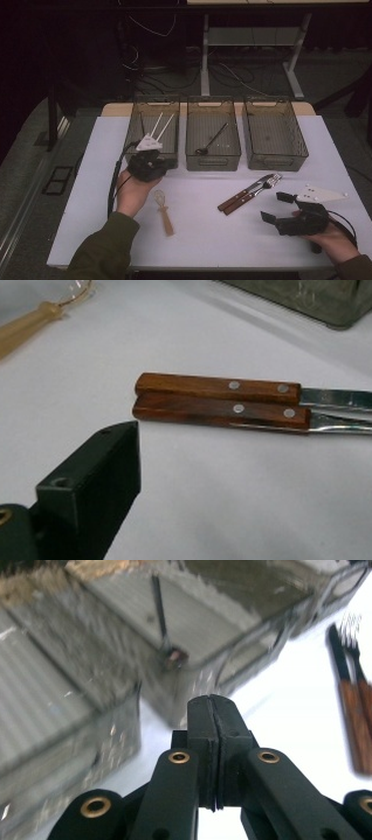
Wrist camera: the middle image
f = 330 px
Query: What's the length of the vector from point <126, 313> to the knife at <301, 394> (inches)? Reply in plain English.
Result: Close to 6.8 inches.
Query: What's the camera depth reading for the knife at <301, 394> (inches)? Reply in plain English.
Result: Its depth is about 6.9 inches.
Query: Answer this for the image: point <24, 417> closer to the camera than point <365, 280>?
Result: No.
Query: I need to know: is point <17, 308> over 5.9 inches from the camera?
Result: Yes.
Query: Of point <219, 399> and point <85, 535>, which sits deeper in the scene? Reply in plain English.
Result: Looks like point <219, 399>.
